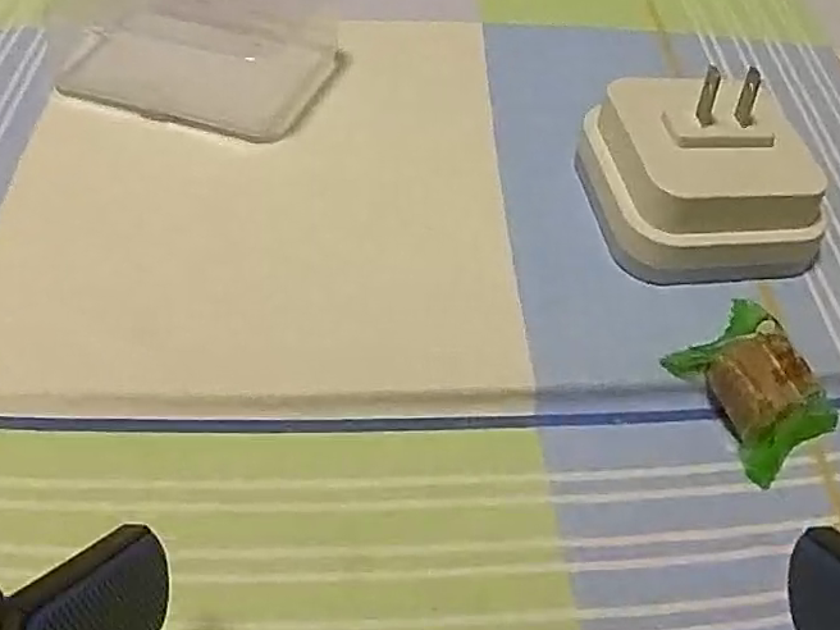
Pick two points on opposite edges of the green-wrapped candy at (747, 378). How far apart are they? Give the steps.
True span ≈ 3.3 cm
Edges: (718, 338), (797, 447)
Span in pixels = √((797 - 718)² + (447 - 338)²) = 135 px
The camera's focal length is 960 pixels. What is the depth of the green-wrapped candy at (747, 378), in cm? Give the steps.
Distance = focal length · true span / span in pixels = 960 · 3.3 / 135 = 23.5 cm
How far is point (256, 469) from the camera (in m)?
0.199
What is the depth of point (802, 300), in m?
0.255
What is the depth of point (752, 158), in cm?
25.1
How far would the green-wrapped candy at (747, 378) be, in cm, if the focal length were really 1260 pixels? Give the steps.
Distance = focal length · true span / span in pixels = 1260 · 3.3 / 135 = 30.8 cm
